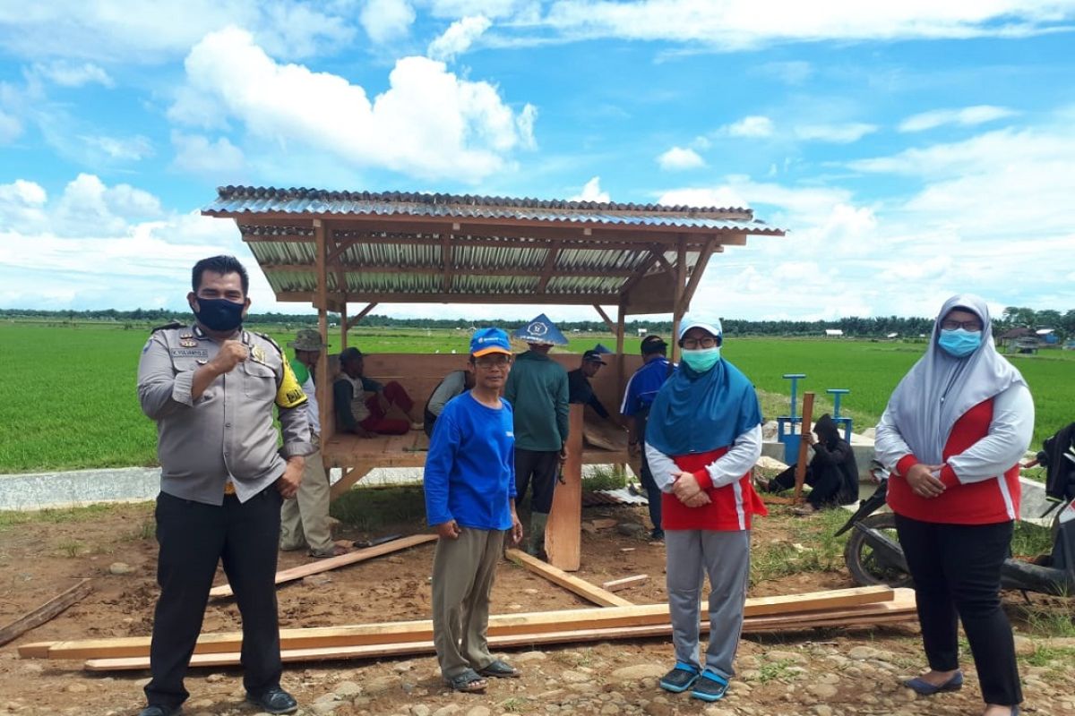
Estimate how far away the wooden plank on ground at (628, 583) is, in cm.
562.9
